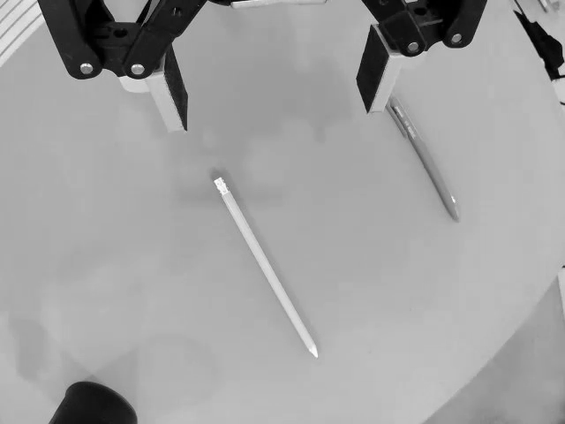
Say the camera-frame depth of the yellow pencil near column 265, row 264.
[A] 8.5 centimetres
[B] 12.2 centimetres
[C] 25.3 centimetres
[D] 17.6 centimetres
C
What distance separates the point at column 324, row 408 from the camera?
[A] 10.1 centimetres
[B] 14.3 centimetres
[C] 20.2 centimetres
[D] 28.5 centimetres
D
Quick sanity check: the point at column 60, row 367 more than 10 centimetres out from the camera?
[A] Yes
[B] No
A
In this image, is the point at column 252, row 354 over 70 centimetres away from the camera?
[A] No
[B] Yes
A
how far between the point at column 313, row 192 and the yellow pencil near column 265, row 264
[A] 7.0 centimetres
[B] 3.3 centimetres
A
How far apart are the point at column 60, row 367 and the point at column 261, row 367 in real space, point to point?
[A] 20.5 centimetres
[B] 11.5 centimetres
A
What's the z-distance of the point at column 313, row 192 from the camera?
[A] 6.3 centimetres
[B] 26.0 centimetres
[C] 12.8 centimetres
B
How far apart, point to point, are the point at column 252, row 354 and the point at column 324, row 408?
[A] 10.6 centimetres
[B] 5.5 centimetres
A
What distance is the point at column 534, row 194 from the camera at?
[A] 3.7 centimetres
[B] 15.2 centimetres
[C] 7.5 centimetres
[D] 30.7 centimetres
D
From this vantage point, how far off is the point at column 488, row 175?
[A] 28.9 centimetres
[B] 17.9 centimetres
A
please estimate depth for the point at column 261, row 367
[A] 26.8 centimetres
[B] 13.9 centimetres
A
